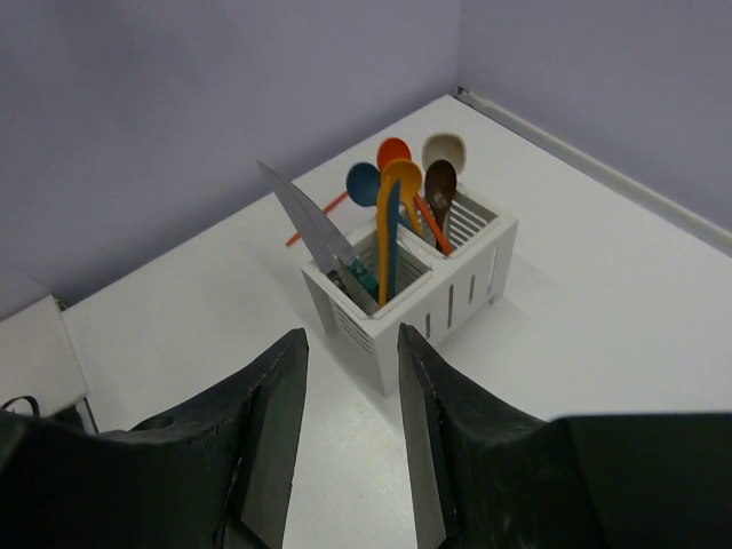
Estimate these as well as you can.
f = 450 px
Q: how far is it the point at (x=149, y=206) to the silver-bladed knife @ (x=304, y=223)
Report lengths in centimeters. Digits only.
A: 32.8
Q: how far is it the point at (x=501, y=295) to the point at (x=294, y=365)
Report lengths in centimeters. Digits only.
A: 44.8
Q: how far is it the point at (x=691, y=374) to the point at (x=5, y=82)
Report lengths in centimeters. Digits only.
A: 75.1
